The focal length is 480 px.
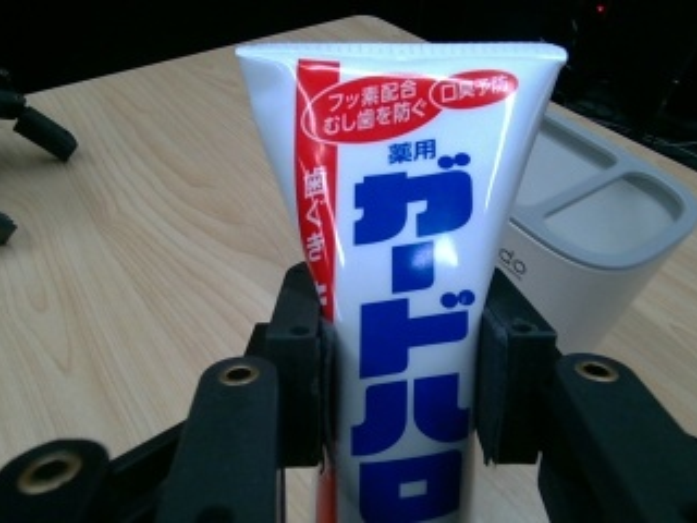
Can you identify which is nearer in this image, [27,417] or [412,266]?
[412,266]

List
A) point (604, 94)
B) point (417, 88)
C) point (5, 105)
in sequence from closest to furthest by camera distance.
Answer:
point (417, 88) < point (5, 105) < point (604, 94)

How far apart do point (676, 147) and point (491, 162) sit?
6.627ft

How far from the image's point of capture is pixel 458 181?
75 mm

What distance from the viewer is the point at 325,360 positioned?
0.08m

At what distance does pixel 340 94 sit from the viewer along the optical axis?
72 mm

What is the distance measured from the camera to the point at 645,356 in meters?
0.27

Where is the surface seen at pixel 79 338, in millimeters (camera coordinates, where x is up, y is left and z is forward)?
(-42, 146, 257)

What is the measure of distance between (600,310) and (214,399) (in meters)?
0.18

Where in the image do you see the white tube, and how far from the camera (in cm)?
[404,271], 7.8 cm

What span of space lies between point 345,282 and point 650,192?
171mm

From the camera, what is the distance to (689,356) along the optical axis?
27.0 centimetres

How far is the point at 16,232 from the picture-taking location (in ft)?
1.02

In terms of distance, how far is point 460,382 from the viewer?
0.269 feet

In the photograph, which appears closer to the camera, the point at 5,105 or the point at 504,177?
the point at 504,177

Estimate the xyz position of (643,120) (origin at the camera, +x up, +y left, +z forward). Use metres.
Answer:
(0.530, -1.113, 1.765)

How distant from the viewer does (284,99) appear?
2.93 inches

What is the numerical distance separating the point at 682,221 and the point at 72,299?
12.01 inches
